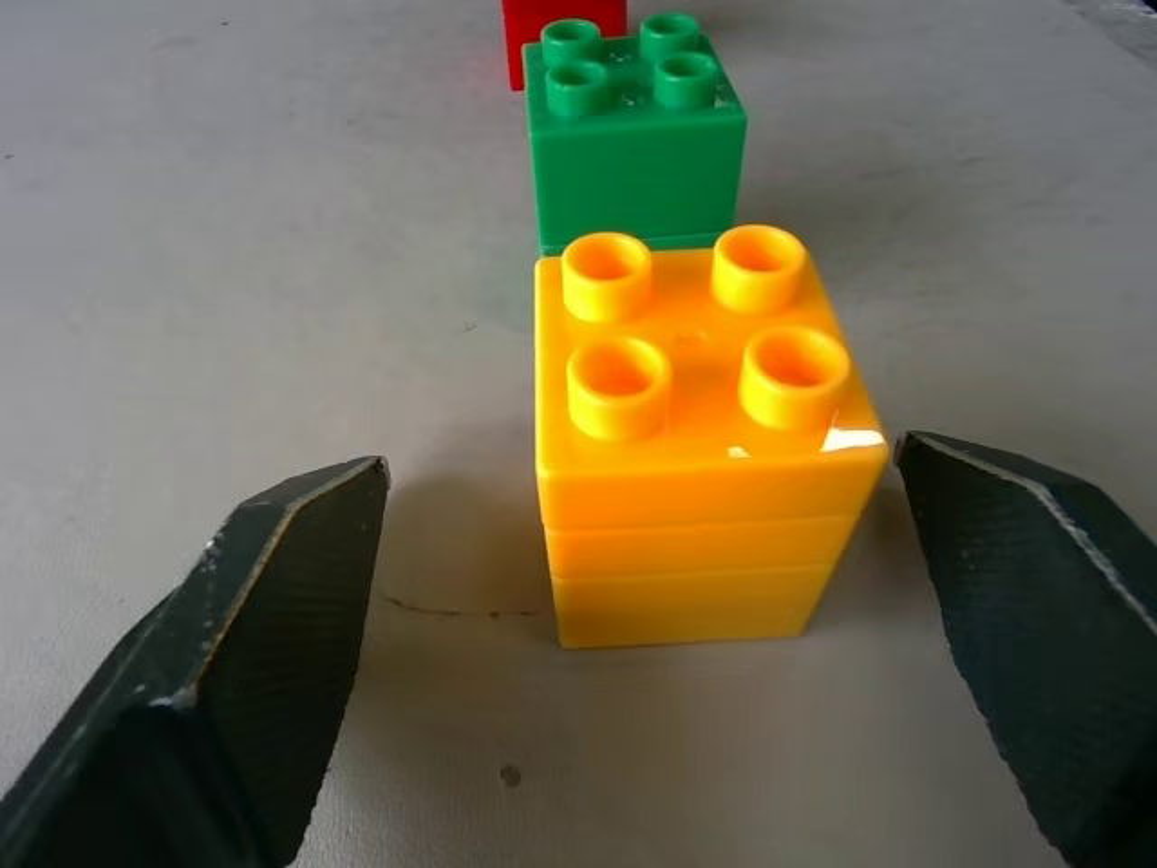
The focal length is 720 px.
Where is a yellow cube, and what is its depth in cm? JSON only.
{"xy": [698, 434], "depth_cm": 6.8}
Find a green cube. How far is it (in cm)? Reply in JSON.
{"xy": [633, 136], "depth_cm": 10.4}
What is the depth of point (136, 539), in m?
0.101
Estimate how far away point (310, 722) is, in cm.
6.9
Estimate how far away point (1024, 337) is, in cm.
11.8
